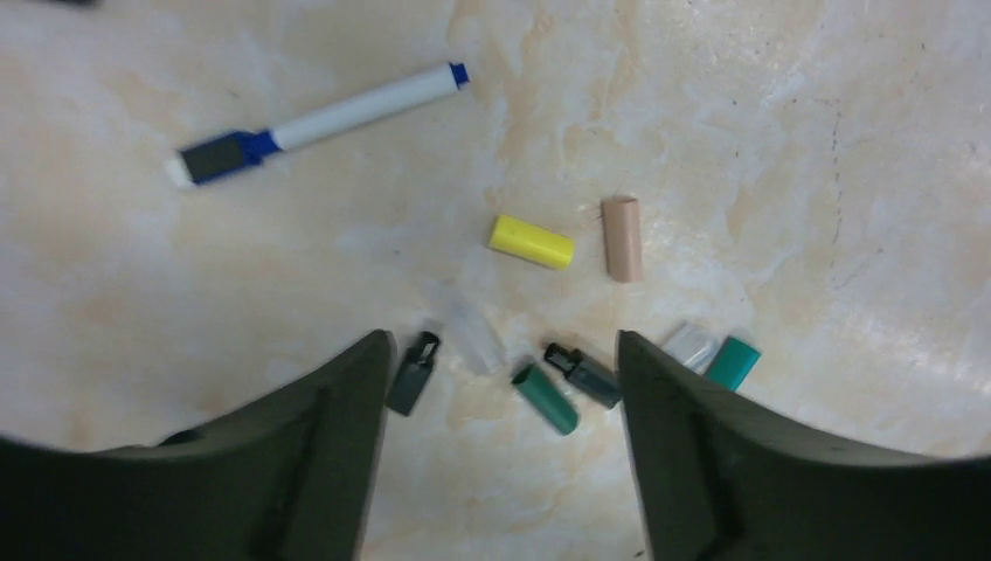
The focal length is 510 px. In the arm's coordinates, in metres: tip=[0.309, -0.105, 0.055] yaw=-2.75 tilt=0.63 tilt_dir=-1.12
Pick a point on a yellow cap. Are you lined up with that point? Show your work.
Yellow cap: at (525, 240)
Going straight down, the gripper lands at: (509, 298)
Gap right in the image ≈ 0.007 m
Gap up in the image ≈ 0.024 m
Image right, in the arm's axes = (cos(yaw), sin(yaw)) = (cos(-2.75), sin(-2.75)) = (-0.924, -0.382)
Image up, in the arm's axes = (-sin(yaw), cos(yaw)) = (0.382, -0.924)
Move = gap right · image right + gap up · image up = 0.007 · (-0.924, -0.382) + 0.024 · (0.382, -0.924) = (0.003, -0.025) m
New position = tip + move = (0.309, -0.105) + (0.003, -0.025) = (0.312, -0.130) m
Length of the move = √(0.003² + (-0.025)²) = 0.025 m
Lined up (within 0.02 m)? 0.025 ≥ 0.02, so no
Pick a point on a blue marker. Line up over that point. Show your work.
Blue marker: at (205, 163)
Going straight down, the gripper lands at: (509, 298)
Gap right in the image ≈ -0.105 m
Gap up in the image ≈ 0.052 m
Image right, in the arm's axes = (cos(yaw), sin(yaw)) = (cos(-2.75), sin(-2.75)) = (-0.924, -0.382)
Image up, in the arm's axes = (-sin(yaw), cos(yaw)) = (0.382, -0.924)
Move = gap right · image right + gap up · image up = -0.105 · (-0.924, -0.382) + 0.052 · (0.382, -0.924) = (0.117, -0.008) m
New position = tip + move = (0.309, -0.105) + (0.117, -0.008) = (0.426, -0.113) m
Length of the move = √(0.117² + (-0.008)²) = 0.117 m
Lined up before moving (within 0.02 m)? 0.117 ≥ 0.02, so no
